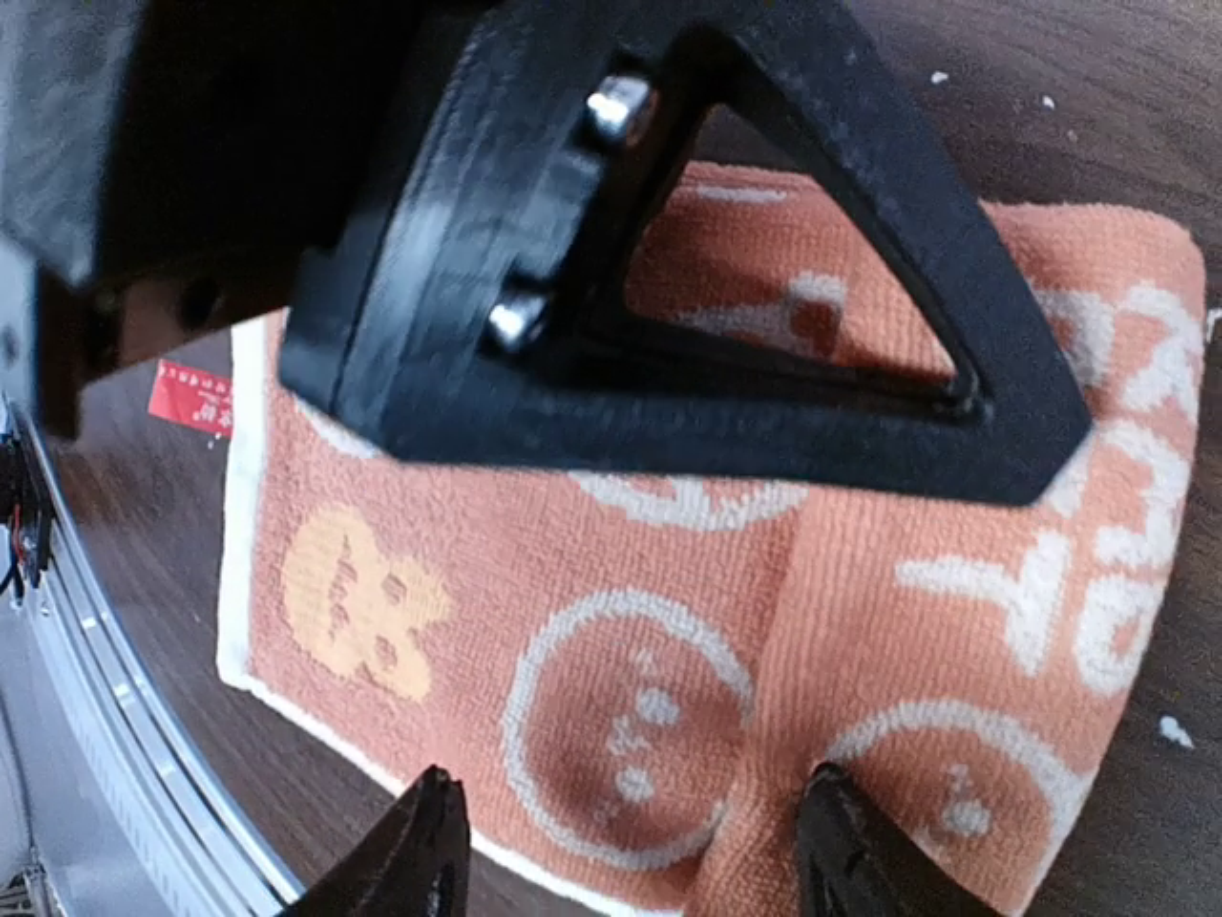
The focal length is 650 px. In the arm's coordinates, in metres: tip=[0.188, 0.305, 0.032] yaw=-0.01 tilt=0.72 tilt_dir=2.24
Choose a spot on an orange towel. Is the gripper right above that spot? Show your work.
Orange towel: pixel (634, 658)
Where the gripper would land: (649, 788)
Gap right in the picture ~ -0.002 m
Gap up in the picture ~ 0.022 m
Picture right, in the arm's axes = (cos(yaw), sin(yaw)) = (cos(-0.01), sin(-0.01)) = (1.000, -0.010)
Picture up, in the arm's axes = (-sin(yaw), cos(yaw)) = (0.010, 1.000)
Move = gap right * picture right + gap up * picture up = -0.002 * (1.000, -0.010) + 0.022 * (0.010, 1.000) = (-0.002, 0.022) m
New position = tip + move = (0.188, 0.305) + (-0.002, 0.022) = (0.186, 0.327) m
Length of the move = sqrt((-0.002)**2 + 0.022**2) = 0.022 m
Lined up (within 0.02 m)? 0.022 >= 0.02, so no
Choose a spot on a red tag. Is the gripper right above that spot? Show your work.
Red tag: pixel (193, 400)
Where the gripper would land: (649, 788)
Gap right in the picture ~ -0.121 m
Gap up in the picture ~ 0.077 m
Picture right, in the arm's axes = (cos(yaw), sin(yaw)) = (cos(-0.01), sin(-0.01)) = (1.000, -0.010)
Picture up, in the arm's axes = (-sin(yaw), cos(yaw)) = (0.010, 1.000)
Move = gap right * picture right + gap up * picture up = -0.121 * (1.000, -0.010) + 0.077 * (0.010, 1.000) = (-0.120, 0.078) m
New position = tip + move = (0.188, 0.305) + (-0.120, 0.078) = (0.068, 0.383) m
Length of the move = sqrt((-0.120)**2 + 0.078**2) = 0.143 m
Lined up (within 0.02 m)? 0.143 >= 0.02, so no
